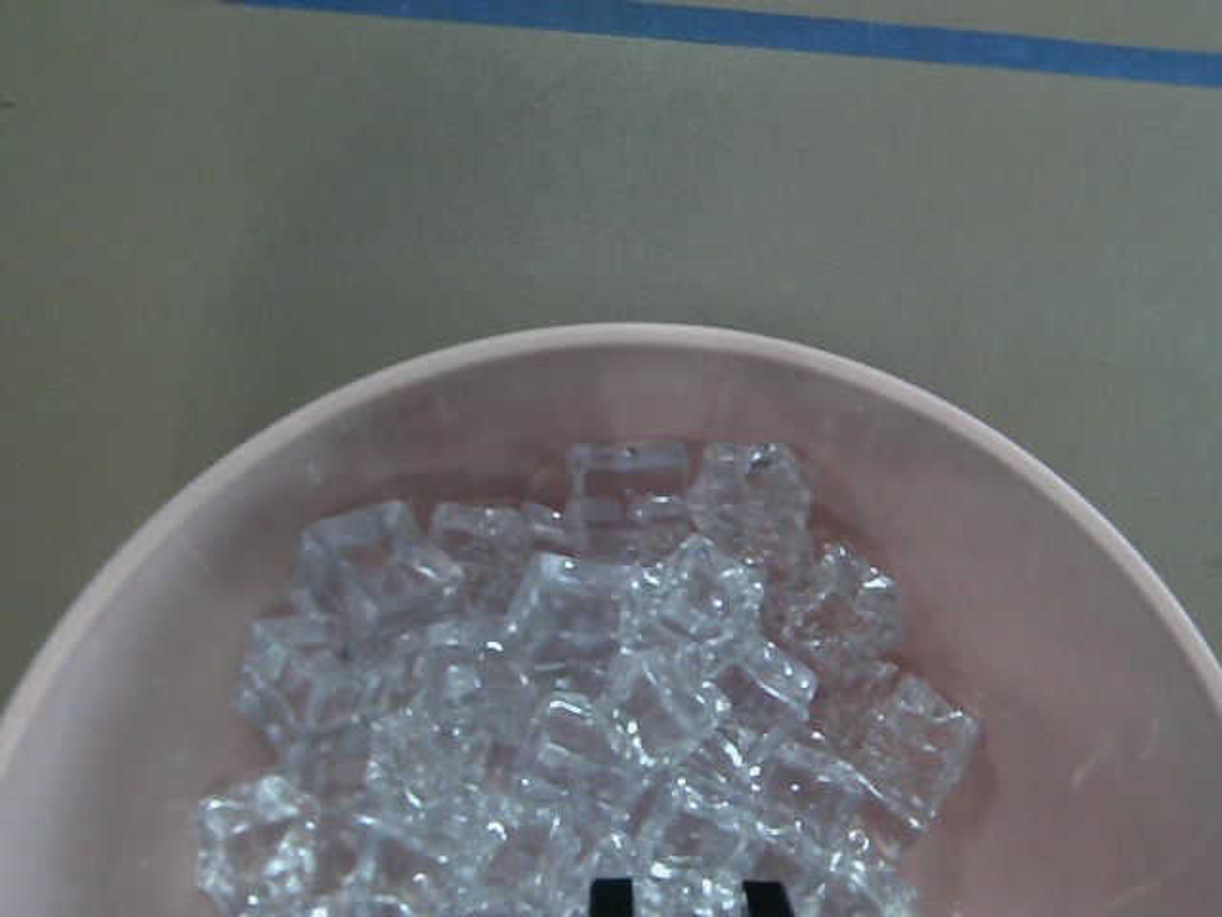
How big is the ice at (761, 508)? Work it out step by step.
Actual size ≈ 2.4 cm
Opposite edges: (690, 508), (810, 508)
Apparent size = 810 - 690 = 120 px
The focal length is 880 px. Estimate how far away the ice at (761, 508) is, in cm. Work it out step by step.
Depth = focal length · actual size / apparent size = 880 · 2.4 / 120 = 17.6 cm
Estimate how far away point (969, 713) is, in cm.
18.9
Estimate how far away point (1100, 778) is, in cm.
16.1
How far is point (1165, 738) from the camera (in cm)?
14.6
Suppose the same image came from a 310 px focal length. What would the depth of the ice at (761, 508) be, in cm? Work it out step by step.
Depth = focal length · actual size / apparent size = 310 · 2.4 / 120 = 6.2 cm
